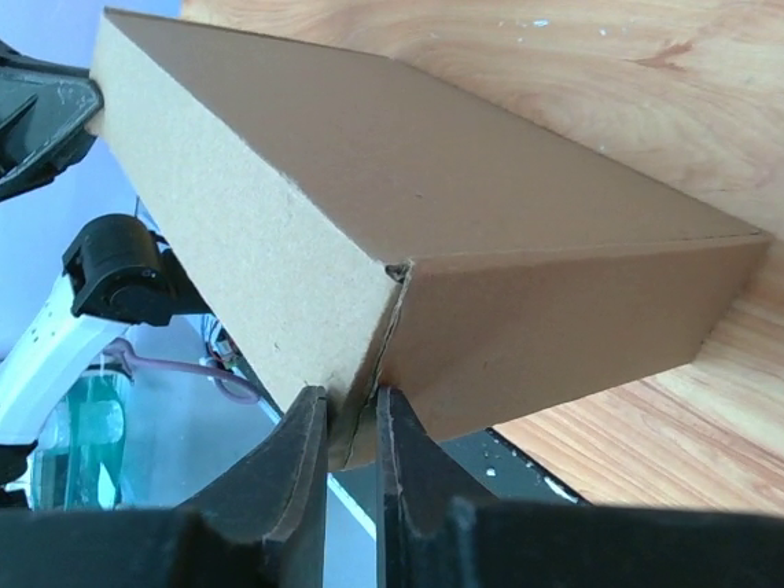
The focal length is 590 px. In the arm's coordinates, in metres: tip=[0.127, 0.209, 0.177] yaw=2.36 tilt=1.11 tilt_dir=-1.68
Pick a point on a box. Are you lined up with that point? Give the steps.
Box: pixel (427, 253)
Spot straight below the gripper: (656, 339)
Offset right in the picture ≈ 0.028 m (measured parallel to the ground, though from here the point appears left of the landing spot)
Offset up in the picture ≈ 0.035 m
Picture right, in the arm's axes = (cos(yaw), sin(yaw)) = (cos(2.36), sin(2.36)) = (-0.710, 0.704)
Picture up, in the arm's axes = (-sin(yaw), cos(yaw)) = (-0.704, -0.710)
Move = offset right × picture right + offset up × picture up = 0.028 × (-0.710, 0.704) + 0.035 × (-0.704, -0.710) = (-0.045, -0.005) m
New position = tip + move = (0.127, 0.209) + (-0.045, -0.005) = (0.082, 0.204) m
Length of the move = √((-0.045)² + (-0.005)²) = 0.045 m
Lined up (within 0.02 m)? 0.045 ≥ 0.02, so no
